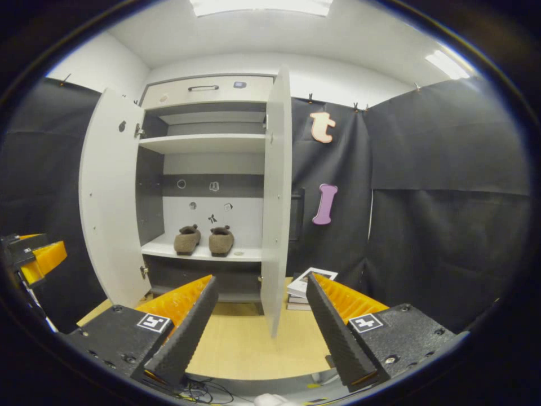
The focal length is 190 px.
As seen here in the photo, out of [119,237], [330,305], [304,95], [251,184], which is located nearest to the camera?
[330,305]

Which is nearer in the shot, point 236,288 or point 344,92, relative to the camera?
point 236,288

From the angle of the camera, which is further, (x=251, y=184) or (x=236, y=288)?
(x=251, y=184)

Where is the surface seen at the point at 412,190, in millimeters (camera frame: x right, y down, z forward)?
(834, -87, 804)

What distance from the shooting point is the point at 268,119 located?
496mm

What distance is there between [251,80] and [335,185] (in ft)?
2.879

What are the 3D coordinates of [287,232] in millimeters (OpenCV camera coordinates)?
(32, 63, 333)

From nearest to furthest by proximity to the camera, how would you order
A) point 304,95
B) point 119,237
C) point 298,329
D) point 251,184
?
point 119,237 → point 298,329 → point 251,184 → point 304,95

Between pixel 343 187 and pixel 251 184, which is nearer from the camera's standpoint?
pixel 251 184

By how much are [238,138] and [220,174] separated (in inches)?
11.96

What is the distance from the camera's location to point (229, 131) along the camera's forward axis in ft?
2.501

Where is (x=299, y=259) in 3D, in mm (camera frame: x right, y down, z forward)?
(199, 426, 1146)

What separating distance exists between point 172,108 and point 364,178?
1.212 metres

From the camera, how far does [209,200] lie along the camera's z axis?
0.805 metres

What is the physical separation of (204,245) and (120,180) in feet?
1.391

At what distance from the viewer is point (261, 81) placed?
1.707 feet

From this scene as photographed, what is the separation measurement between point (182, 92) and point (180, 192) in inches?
20.21

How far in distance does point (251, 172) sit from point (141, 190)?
1.615 ft

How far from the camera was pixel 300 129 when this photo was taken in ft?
3.613

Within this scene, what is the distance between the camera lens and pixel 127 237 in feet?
1.400

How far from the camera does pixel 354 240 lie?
3.844 ft

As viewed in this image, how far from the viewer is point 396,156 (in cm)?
90.2

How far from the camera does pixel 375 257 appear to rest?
108.7cm
